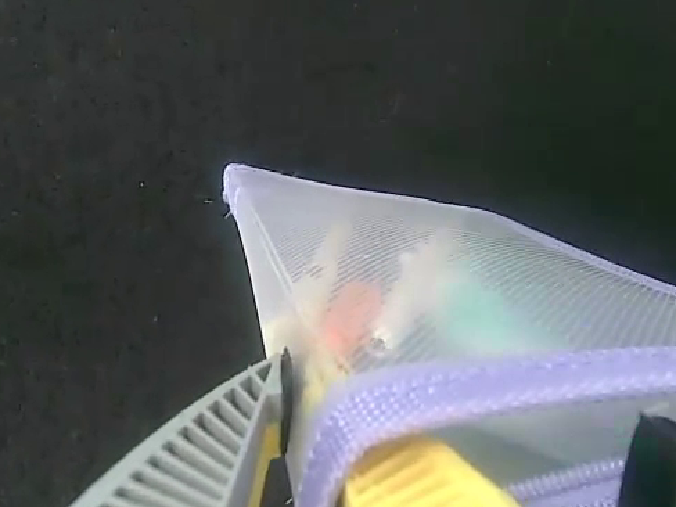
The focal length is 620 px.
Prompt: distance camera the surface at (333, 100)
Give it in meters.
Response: ~0.366 m

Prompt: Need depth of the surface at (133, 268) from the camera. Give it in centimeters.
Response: ~32.6 cm

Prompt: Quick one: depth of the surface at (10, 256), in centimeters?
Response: ~31.8 cm

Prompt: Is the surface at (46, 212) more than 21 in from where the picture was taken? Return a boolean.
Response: false

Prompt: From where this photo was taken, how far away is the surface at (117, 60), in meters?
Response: ~0.350 m

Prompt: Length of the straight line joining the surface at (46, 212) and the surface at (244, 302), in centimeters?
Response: ~10.8 cm

